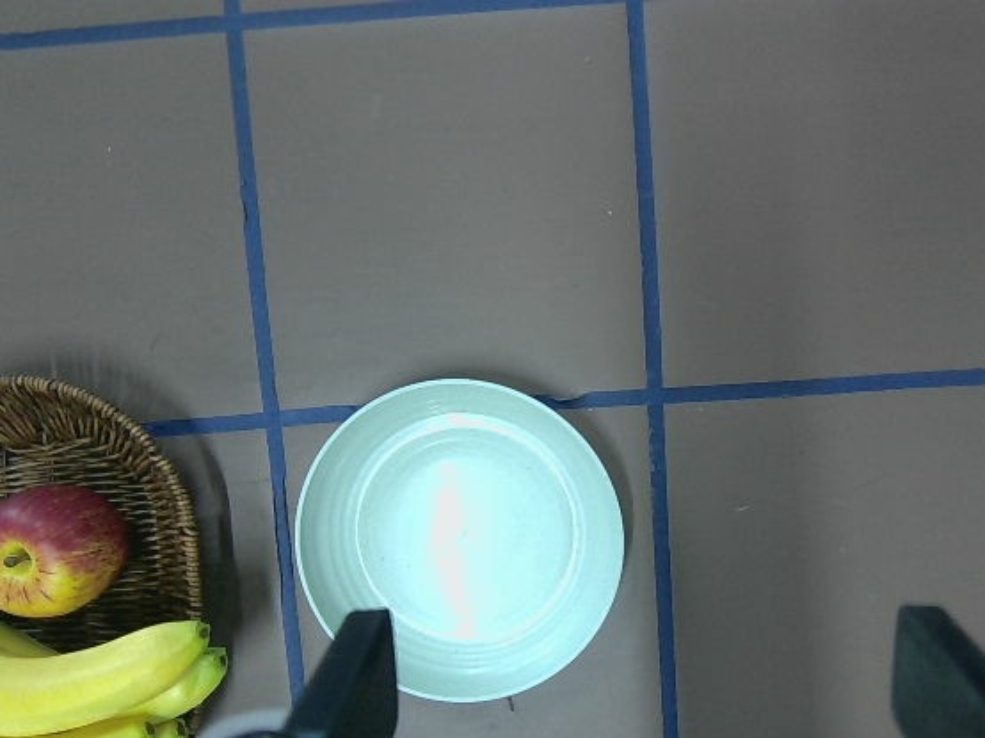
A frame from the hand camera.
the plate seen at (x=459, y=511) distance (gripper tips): 36.8 centimetres
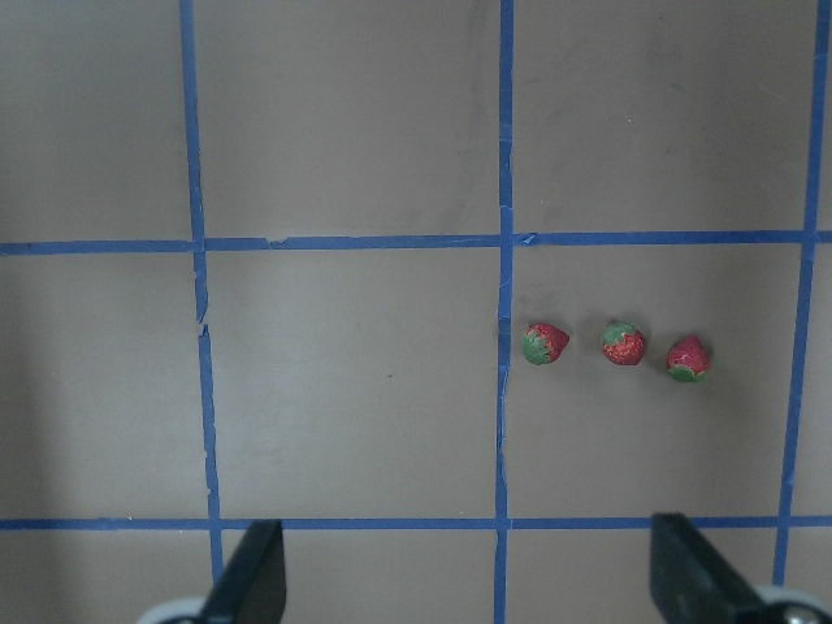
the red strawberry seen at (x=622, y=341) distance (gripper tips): 32.9 centimetres
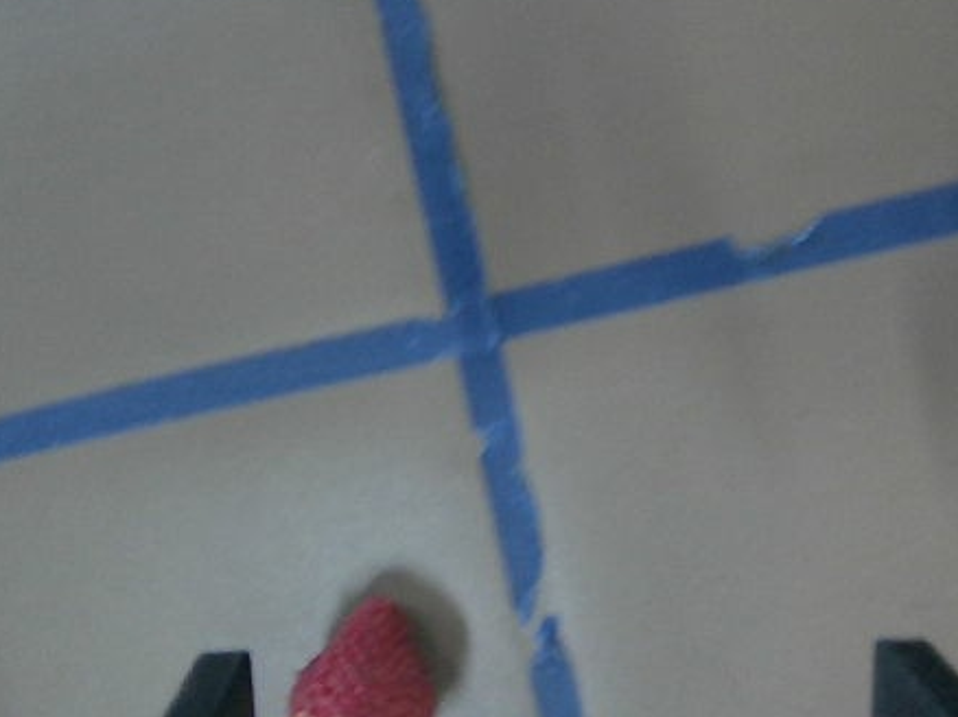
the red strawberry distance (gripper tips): 5.8 centimetres
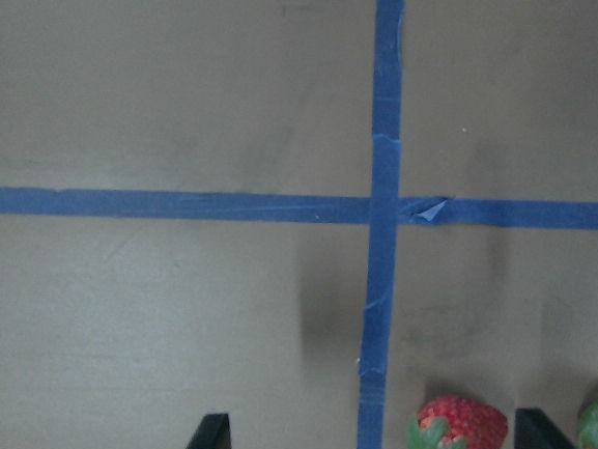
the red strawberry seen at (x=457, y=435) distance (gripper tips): 2.9 centimetres
